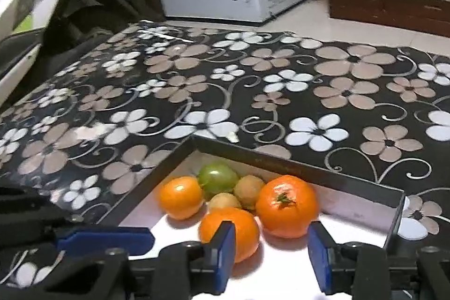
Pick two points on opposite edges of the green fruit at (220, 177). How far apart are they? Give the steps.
Real span ~ 2.9 cm
Endpoints: (199, 184), (235, 173)
Span in the image = sqrt((235 - 199)**2 + (184 - 173)**2) = 38 px
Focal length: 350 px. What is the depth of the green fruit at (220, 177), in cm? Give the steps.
Depth = focal length * real span / span in the image = 350 * 2.9 / 38 = 26.7 cm
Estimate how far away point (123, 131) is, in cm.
37.6
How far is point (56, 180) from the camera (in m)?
0.323
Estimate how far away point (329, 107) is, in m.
0.357
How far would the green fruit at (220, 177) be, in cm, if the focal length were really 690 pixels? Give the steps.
Depth = focal length * real span / span in the image = 690 * 2.9 / 38 = 52.7 cm
